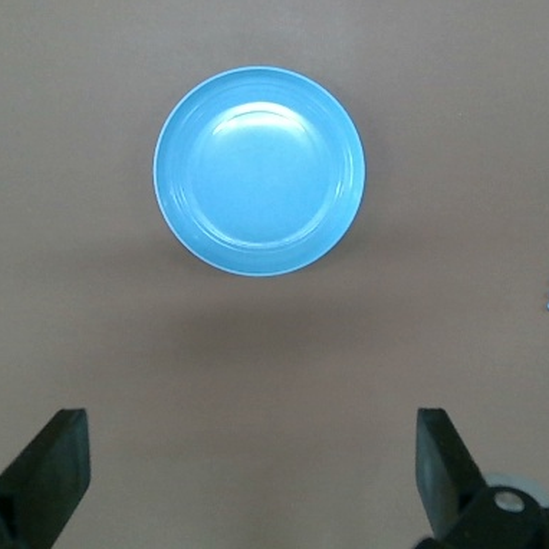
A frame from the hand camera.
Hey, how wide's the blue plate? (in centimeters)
19.6
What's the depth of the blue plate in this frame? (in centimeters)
53.8
